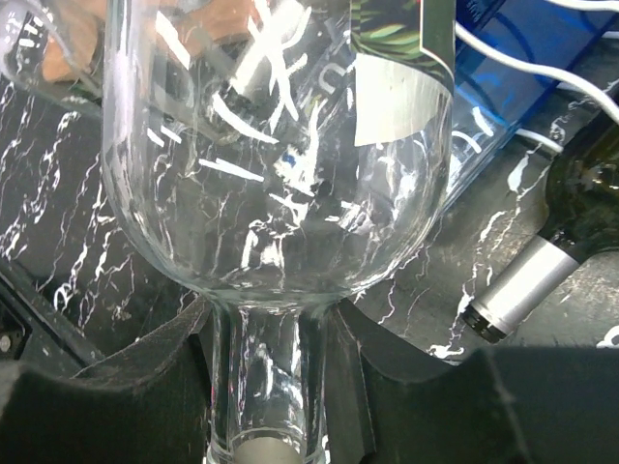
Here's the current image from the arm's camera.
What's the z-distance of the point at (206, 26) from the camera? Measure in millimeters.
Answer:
Around 89 millimeters
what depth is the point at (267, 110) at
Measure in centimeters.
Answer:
Around 9.1 centimeters
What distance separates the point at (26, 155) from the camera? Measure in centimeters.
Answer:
Around 54.6 centimeters
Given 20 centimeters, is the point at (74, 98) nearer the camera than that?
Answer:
Nope
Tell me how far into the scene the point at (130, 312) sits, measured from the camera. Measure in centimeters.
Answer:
Around 44.1 centimeters
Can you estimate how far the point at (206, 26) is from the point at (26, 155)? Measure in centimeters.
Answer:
Around 58.9 centimeters
